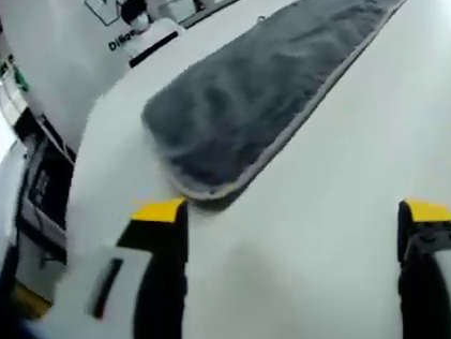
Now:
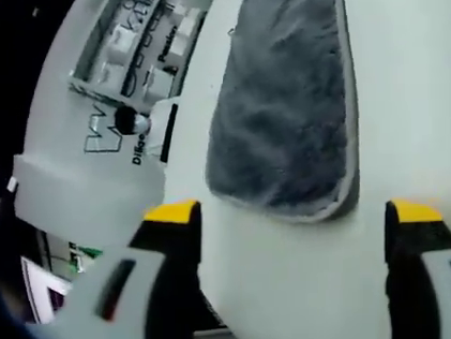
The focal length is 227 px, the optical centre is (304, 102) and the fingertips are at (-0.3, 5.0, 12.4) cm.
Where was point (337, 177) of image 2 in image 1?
[227, 179]
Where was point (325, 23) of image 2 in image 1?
[322, 69]
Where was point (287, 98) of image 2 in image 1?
[248, 98]
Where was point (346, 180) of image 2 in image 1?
[231, 187]
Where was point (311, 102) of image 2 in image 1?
[258, 114]
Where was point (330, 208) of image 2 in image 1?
[204, 196]
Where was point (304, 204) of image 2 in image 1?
[191, 178]
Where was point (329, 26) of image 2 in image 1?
[322, 74]
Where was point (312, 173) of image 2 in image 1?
[215, 162]
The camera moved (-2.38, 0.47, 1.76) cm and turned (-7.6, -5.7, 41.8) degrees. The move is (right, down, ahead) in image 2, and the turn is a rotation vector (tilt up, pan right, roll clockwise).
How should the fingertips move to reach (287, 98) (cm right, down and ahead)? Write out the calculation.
In image 1: (248, 98)
Lens distortion: too large to triangulate
Estimated depth ≈ 26.0 cm
Right of the camera = (x − centre x) × depth ÷ focal length = (287 − 304) × 26.0 ÷ 227 = -1.9 cm
Down from the camera = (y − centre y) × depth ÷ focal length = (98 − 102) × 26.0 ÷ 227 = -0.5 cm
From the fingertips = (right, down, depth) − fingertips = (-1.9, -0.5, 26.0) − (-0.3, 5.0, 12.4) = (-1.6, -5.5, 13.6) cm
Between the fingers? no
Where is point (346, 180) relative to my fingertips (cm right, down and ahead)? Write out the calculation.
In image 1: (231, 187)
Lens distortion: too large to triangulate
Estimated depth ≈ 17.0 cm
Right of the camera ≈ 3.3 cm
Down from the camera ≈ 6.2 cm
From the fingertips = (right, down, depth) − fingertips = (3.3, 6.2, 17.0) − (-0.3, 5.0, 12.4) = (3.6, 1.2, 4.6) cm
Between the fingers? no
